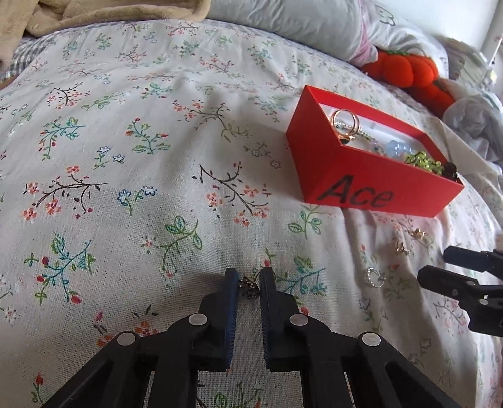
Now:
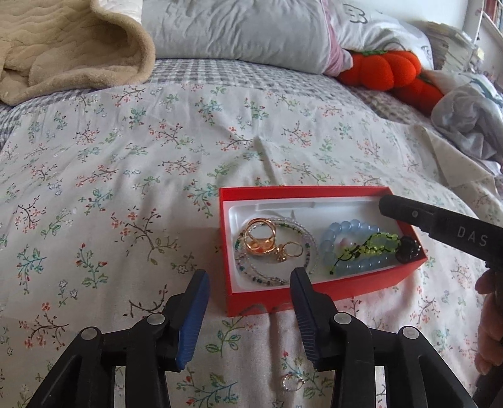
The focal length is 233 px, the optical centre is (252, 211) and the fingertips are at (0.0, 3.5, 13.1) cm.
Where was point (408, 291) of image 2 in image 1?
[444, 226]
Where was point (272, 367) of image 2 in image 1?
[353, 259]
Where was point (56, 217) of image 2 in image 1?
[103, 97]
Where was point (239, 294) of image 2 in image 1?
[346, 150]
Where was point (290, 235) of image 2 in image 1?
[361, 139]
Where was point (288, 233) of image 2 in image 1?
[357, 138]
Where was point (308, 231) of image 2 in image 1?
[375, 139]
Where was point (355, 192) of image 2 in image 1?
[403, 128]
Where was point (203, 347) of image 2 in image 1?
[284, 227]
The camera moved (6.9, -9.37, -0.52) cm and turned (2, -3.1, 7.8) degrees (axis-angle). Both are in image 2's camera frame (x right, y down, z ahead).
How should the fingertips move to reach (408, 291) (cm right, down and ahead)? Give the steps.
Same point in image 1: (444, 226)
Lens distortion: too large to triangulate
Depth by eye ≈ 19.8 cm
Right of the camera ≈ 16.9 cm
Down from the camera ≈ 8.7 cm
Offset = (right, down, depth) − fingertips = (16.9, 8.7, 19.8) − (0.0, 3.5, 13.1) = (16.9, 5.2, 6.7) cm
Would closing now pinch that exact spot? no
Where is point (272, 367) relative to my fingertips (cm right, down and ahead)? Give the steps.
Same point in image 1: (353, 259)
Lens distortion: too large to triangulate
Depth by eye ≈ 15.1 cm
Right of the camera ≈ 1.6 cm
Down from the camera ≈ 12.2 cm
Offset = (right, down, depth) − fingertips = (1.6, 12.2, 15.1) − (0.0, 3.5, 13.1) = (1.6, 8.7, 2.0) cm
Would closing now pinch that exact spot? no
